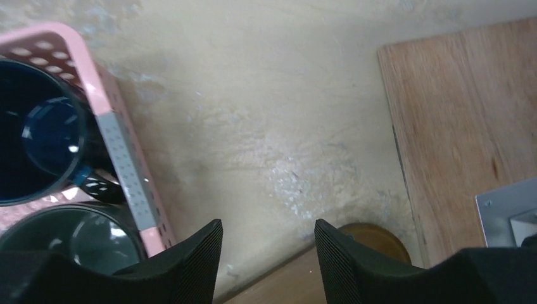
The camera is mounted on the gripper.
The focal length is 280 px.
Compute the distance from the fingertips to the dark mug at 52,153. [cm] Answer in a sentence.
Distance is 21.6 centimeters.
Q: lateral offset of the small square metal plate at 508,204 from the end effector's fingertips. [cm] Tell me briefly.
Probably 25.1 centimeters to the right.
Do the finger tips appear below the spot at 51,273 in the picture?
No.
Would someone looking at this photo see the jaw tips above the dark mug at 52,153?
No.
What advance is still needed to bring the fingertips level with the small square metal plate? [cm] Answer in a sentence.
That'd be 9.1 centimeters.
